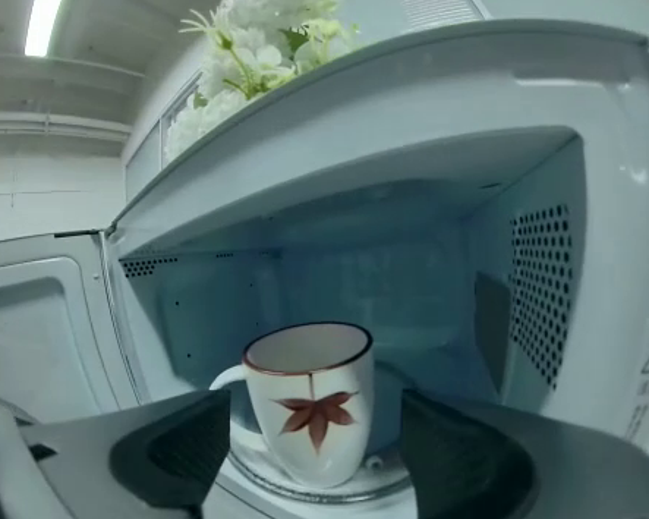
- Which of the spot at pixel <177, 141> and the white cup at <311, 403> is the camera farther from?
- The spot at pixel <177, 141>.
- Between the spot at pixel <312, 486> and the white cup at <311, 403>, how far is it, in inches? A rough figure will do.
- 3 inches.
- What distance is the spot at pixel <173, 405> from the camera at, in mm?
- 55 millimetres.
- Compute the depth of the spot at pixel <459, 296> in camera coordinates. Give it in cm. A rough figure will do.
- 26 centimetres.
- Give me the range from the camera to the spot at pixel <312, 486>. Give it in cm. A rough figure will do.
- 10 centimetres.
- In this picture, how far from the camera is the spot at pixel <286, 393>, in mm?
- 86 millimetres.
